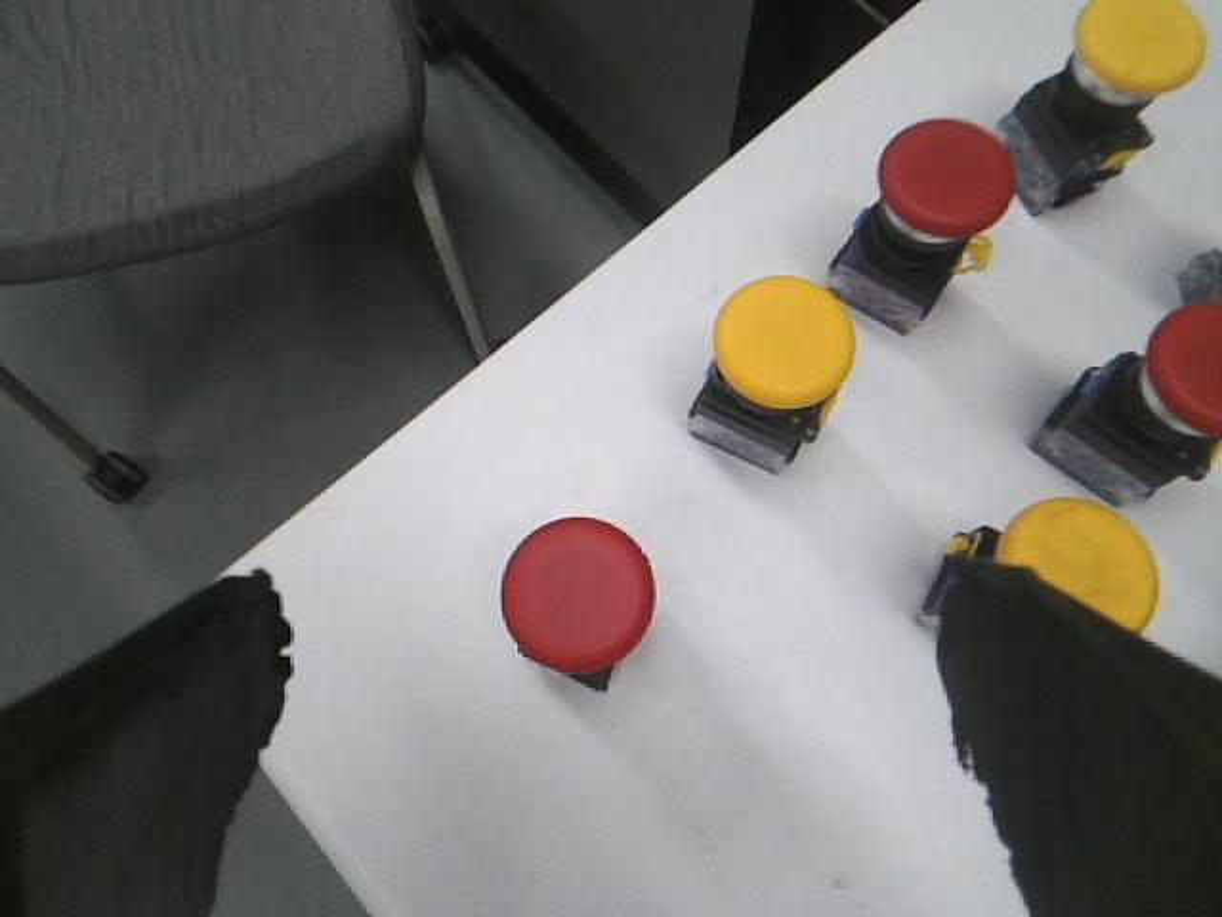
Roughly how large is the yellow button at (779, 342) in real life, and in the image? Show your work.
Real size ≈ 3.7 cm
Opposite edges: (715, 342), (854, 342)
Size in pixels = 854 - 715 = 139 px
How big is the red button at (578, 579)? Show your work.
Real size ≈ 3.7 cm
Opposite edges: (578, 518), (578, 673)
Size in pixels = 673 - 518 = 155 px
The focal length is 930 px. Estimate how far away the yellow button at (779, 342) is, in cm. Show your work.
Distance from the camera = focal length * real size / size in pixels = 930 * 3.7 / 139 = 24.8 cm
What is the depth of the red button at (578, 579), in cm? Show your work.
Distance from the camera = focal length * real size / size in pixels = 930 * 3.7 / 155 = 22.2 cm
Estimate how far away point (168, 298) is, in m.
1.142
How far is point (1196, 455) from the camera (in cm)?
27.4
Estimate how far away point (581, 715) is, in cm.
29.1
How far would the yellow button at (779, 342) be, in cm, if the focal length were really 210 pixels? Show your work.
Distance from the camera = focal length * real size / size in pixels = 210 * 3.7 / 139 = 5.6 cm
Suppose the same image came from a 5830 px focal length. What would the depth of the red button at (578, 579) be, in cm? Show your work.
Distance from the camera = focal length * real size / size in pixels = 5830 * 3.7 / 155 = 139.2 cm
